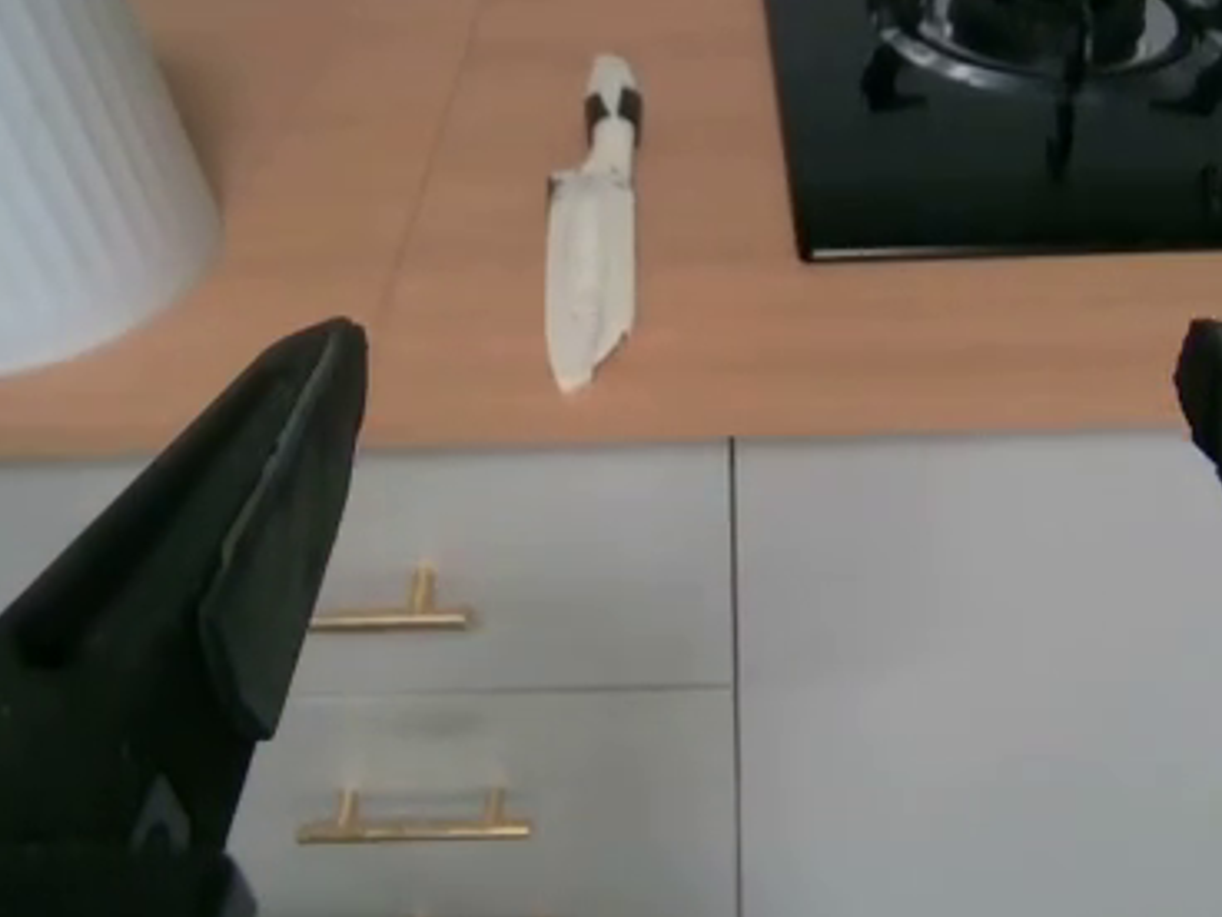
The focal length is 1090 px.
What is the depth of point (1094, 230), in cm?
50.4
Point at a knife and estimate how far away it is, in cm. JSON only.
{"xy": [592, 264], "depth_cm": 47.7}
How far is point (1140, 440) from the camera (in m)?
0.443
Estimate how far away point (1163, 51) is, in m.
0.613
